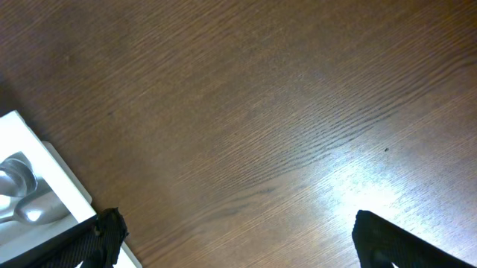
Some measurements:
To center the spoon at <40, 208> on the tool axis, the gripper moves 0.20 meters left and 0.10 meters down.
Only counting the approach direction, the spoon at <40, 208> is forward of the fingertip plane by 0.12 meters.
